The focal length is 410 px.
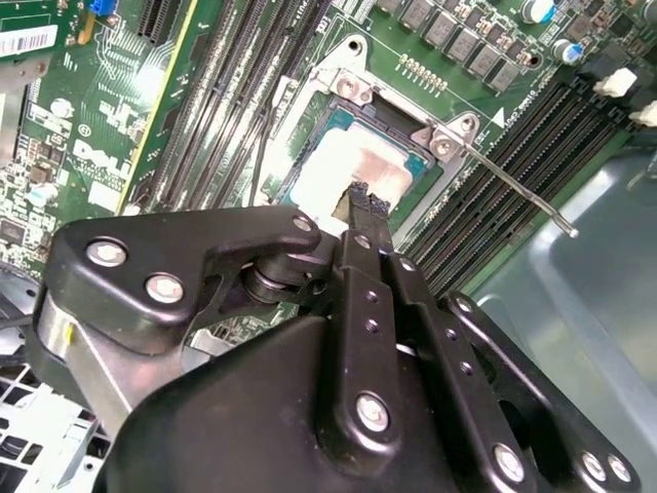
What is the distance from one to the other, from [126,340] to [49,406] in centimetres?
23.1

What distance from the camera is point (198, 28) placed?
0.133 meters

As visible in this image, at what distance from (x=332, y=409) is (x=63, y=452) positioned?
0.239 metres

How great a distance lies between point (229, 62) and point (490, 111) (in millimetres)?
106

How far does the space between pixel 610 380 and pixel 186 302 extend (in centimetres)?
14.2

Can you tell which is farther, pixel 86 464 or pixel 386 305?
pixel 86 464

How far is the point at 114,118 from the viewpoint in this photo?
0.171m

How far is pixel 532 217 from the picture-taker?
0.187m

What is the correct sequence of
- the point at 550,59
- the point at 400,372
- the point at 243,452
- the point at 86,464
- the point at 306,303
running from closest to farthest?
the point at 243,452, the point at 400,372, the point at 306,303, the point at 550,59, the point at 86,464

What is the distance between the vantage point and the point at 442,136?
0.545 feet

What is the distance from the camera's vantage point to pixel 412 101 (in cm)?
16.4

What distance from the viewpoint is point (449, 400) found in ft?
0.250

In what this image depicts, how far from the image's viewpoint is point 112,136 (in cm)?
17.6

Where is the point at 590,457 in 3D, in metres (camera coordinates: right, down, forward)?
(0.054, 0.044, 0.082)

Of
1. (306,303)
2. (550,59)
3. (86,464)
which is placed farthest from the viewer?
(86,464)

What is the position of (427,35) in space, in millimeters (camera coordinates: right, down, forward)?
(36, -75, 145)

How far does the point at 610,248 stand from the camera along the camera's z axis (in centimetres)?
16.1

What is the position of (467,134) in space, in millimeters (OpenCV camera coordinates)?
(59, -46, 170)

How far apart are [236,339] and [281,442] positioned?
18.8 cm

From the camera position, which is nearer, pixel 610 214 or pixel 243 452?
pixel 243 452

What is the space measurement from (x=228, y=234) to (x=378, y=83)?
9.9 centimetres

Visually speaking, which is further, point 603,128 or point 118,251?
point 603,128

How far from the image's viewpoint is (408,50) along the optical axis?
154mm
